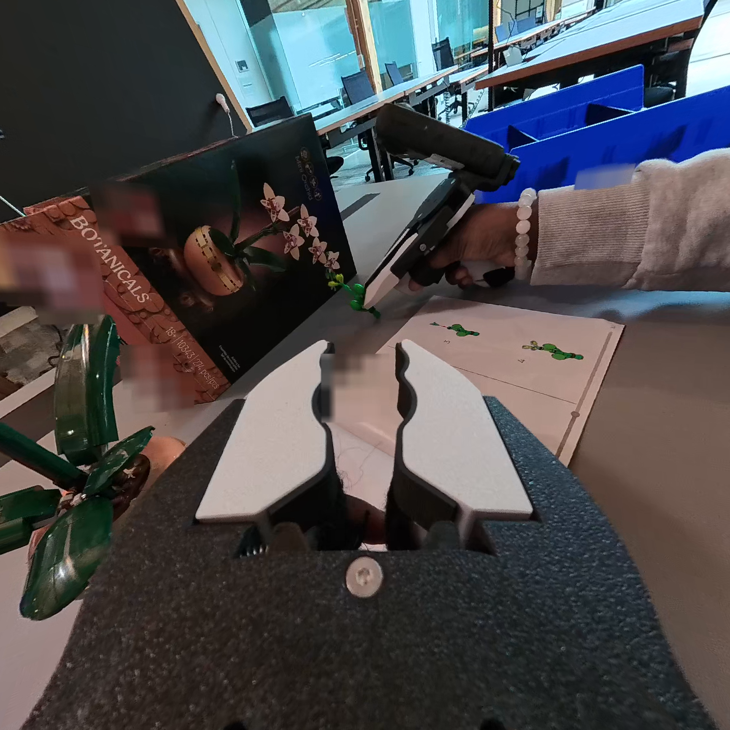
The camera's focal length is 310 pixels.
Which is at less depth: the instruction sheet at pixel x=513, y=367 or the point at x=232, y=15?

the instruction sheet at pixel x=513, y=367

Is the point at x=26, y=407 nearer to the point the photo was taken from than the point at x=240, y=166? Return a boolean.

false

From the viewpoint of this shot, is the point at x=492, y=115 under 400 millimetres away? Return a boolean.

false

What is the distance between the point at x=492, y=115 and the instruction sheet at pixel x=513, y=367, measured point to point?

roughly 458 millimetres

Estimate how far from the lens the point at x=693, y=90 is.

roughly 2829 millimetres

